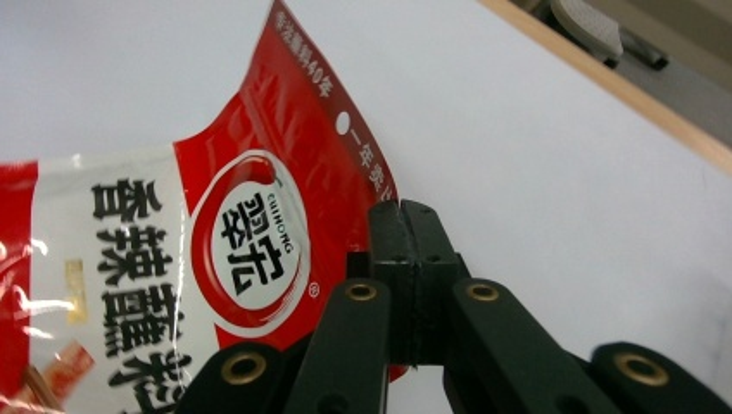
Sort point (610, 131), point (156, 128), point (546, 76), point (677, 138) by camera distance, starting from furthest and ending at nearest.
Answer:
point (677, 138) > point (546, 76) > point (610, 131) > point (156, 128)

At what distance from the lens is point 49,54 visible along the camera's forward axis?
8.44 inches

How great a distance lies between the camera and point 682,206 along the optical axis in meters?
0.274

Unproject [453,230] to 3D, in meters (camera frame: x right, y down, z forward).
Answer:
(0.050, 0.014, 0.214)

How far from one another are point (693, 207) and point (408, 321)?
304 millimetres

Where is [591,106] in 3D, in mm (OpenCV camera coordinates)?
(192, -85, 316)

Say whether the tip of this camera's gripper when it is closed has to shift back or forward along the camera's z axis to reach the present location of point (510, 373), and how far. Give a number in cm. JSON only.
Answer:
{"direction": "back", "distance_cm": 6.2}

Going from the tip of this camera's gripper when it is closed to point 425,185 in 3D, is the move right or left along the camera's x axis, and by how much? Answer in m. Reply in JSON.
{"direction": "right", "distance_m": 0.028}

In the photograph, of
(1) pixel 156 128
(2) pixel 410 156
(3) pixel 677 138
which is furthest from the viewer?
(3) pixel 677 138

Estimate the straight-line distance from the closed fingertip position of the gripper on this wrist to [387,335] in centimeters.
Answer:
5.4

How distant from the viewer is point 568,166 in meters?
0.267

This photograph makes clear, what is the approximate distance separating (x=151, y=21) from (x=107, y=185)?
0.445ft

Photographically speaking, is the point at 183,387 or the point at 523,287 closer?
the point at 183,387

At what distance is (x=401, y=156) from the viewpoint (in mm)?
235

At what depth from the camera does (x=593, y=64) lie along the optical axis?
39.5 centimetres

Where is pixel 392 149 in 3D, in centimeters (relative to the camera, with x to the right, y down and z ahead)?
(1.7, -3.6, 23.7)

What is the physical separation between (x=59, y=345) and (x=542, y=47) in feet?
1.447

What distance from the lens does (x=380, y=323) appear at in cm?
6.2

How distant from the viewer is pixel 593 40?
1.522 m

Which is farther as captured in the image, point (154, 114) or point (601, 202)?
point (601, 202)

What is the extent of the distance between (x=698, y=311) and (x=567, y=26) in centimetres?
170.8

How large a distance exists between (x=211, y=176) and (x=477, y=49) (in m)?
0.250

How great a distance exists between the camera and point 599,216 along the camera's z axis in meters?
0.248

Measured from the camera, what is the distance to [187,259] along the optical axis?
166 mm

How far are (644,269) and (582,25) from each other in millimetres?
1666

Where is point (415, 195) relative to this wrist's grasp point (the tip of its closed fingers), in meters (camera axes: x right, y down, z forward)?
(0.021, -0.013, 0.109)

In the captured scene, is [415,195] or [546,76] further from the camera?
[546,76]
